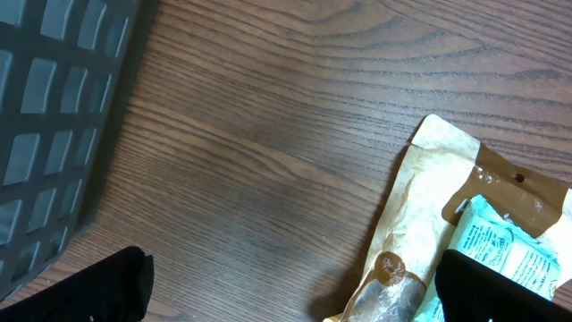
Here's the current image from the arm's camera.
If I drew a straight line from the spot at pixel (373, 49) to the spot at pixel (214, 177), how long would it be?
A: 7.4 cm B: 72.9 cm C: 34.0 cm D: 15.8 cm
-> D: 15.8 cm
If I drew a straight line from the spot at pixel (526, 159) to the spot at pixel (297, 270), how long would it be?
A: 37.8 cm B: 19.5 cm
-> B: 19.5 cm
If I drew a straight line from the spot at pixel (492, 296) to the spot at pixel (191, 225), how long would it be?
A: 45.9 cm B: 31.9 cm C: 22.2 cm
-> C: 22.2 cm
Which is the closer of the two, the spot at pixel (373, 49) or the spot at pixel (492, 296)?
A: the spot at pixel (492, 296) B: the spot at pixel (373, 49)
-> A: the spot at pixel (492, 296)
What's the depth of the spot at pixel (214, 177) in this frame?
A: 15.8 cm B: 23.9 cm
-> B: 23.9 cm
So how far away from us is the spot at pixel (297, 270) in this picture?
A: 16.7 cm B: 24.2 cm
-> B: 24.2 cm
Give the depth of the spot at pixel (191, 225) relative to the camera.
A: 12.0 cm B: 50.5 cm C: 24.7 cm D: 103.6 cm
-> C: 24.7 cm
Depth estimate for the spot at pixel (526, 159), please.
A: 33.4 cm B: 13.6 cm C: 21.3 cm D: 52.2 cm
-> C: 21.3 cm
